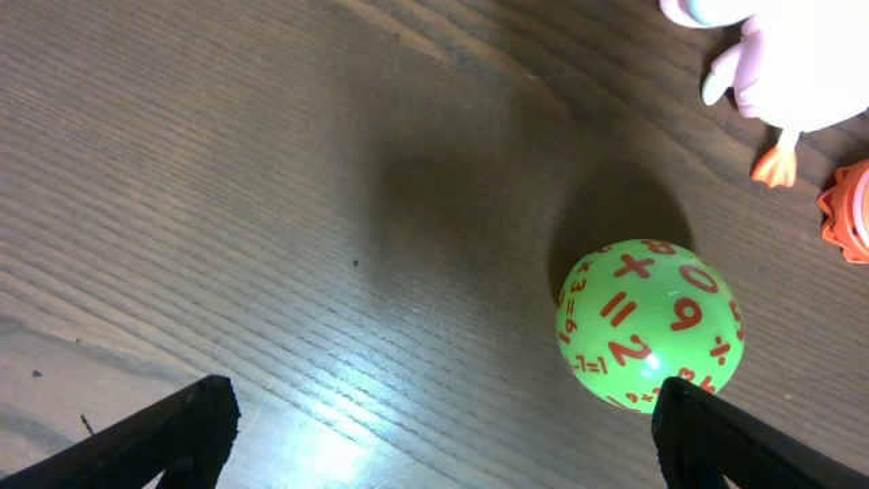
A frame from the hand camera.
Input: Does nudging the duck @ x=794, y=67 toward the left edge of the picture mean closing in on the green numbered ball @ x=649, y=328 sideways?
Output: Yes.
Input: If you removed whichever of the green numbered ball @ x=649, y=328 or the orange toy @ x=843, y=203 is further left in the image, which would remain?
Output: The orange toy.
